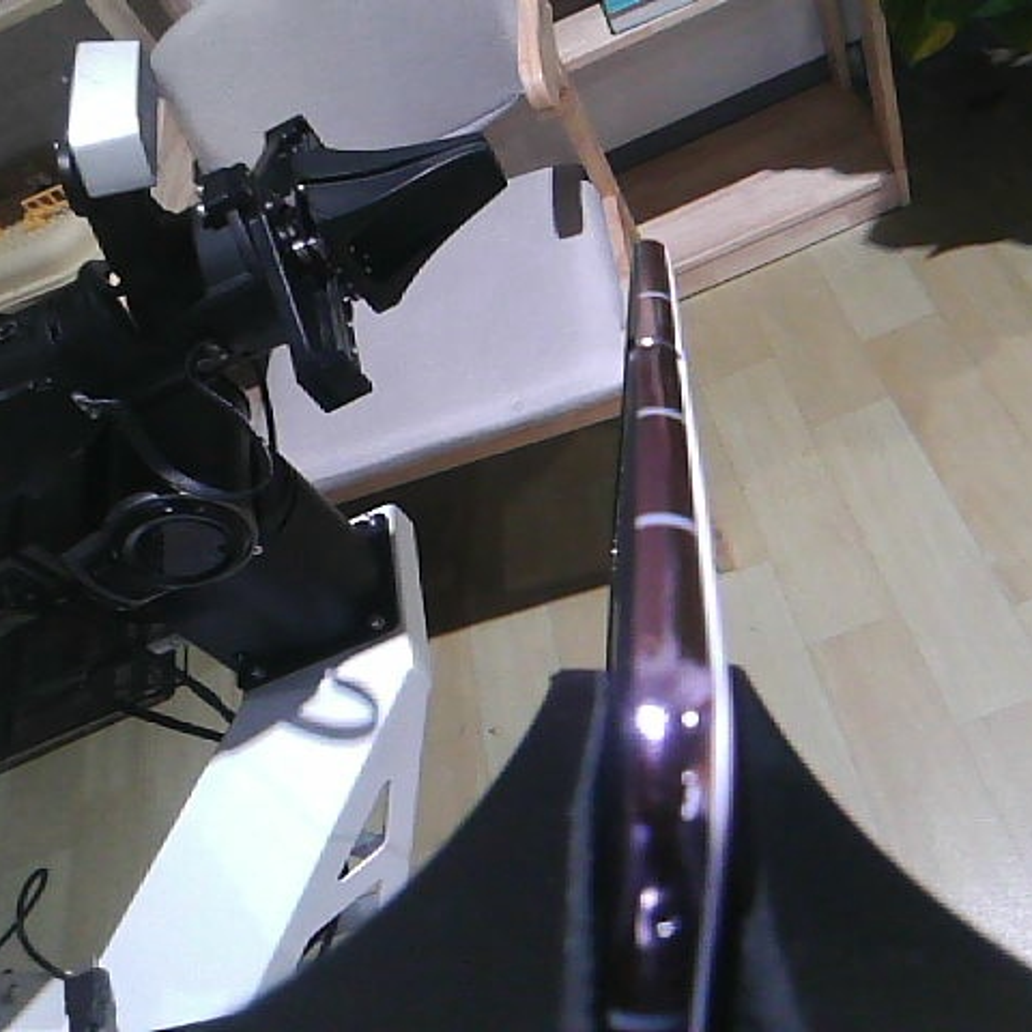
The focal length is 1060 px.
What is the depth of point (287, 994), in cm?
6.6
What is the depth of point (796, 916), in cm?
7.4
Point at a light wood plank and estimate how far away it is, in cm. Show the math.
Position in the image: (951, 600)
Edges: (888, 583), (972, 540)
Apparent span = √((972 − 888)² + (583 − 540)²) = 94 px
Physical span ≈ 11.9 cm
Depth = focal length × physical span ÷ apparent span = 1060 × 11.9 ÷ 94 = 134.2 cm
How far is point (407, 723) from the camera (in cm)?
55.8
